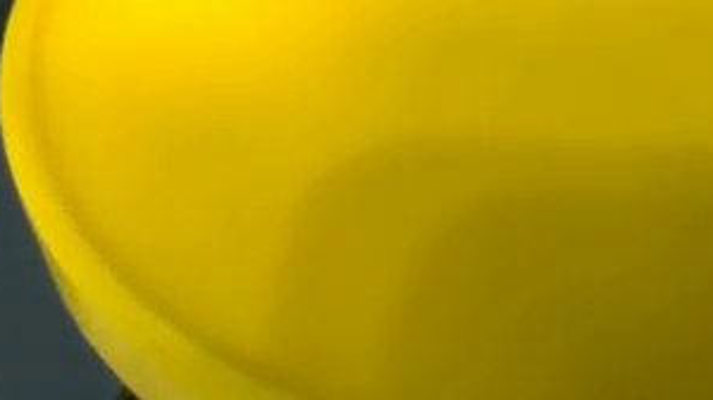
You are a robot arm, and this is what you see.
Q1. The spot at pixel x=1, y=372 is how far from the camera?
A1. The depth is 24.4 centimetres.

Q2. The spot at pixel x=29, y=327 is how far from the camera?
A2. The depth is 25.5 centimetres.

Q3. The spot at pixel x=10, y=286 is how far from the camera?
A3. The depth is 26.3 centimetres.

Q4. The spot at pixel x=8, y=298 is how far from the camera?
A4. The depth is 26.1 centimetres.

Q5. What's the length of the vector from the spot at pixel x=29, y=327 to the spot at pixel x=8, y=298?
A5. It's about 1.4 centimetres.

